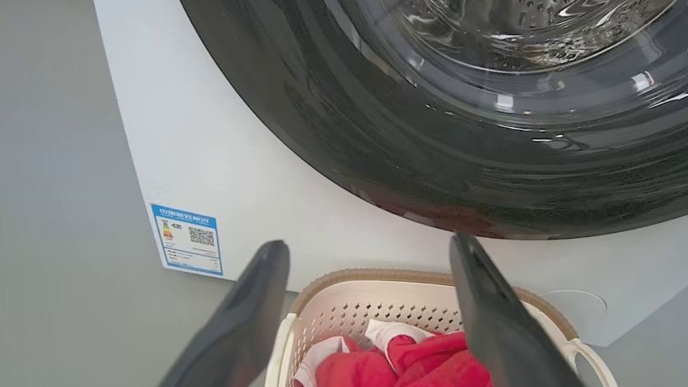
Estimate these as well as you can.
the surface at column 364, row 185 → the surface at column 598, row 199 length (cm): 17.4
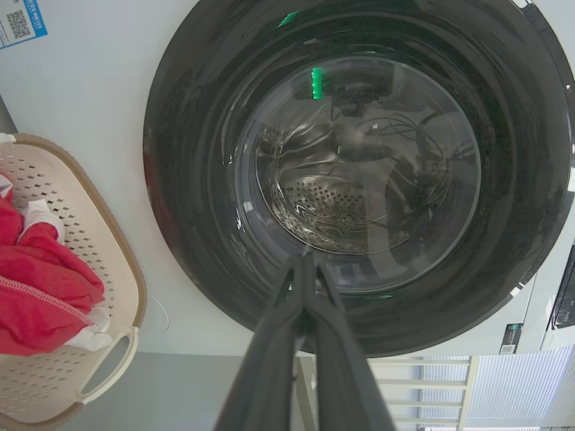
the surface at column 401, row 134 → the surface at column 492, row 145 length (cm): 9.3
